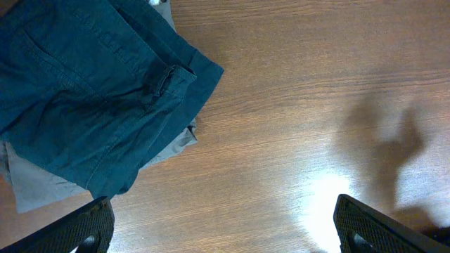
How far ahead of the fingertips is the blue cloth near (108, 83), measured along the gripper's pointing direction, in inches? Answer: about 9 inches
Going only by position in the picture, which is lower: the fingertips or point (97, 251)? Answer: point (97, 251)
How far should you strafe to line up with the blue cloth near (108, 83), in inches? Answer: 6 inches to the left
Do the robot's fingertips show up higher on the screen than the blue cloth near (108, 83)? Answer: no
